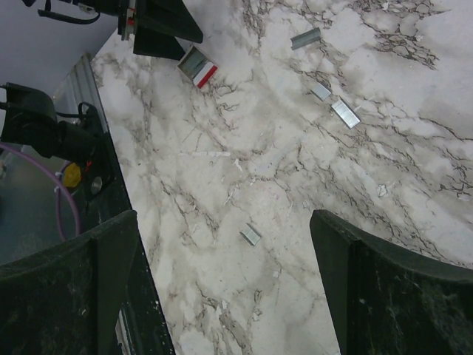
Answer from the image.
### Quick check: fingertips to the marble near x=229, y=154, along the approach axis, how far?
[A] 32.6 centimeters
[B] 16.6 centimeters
[B]

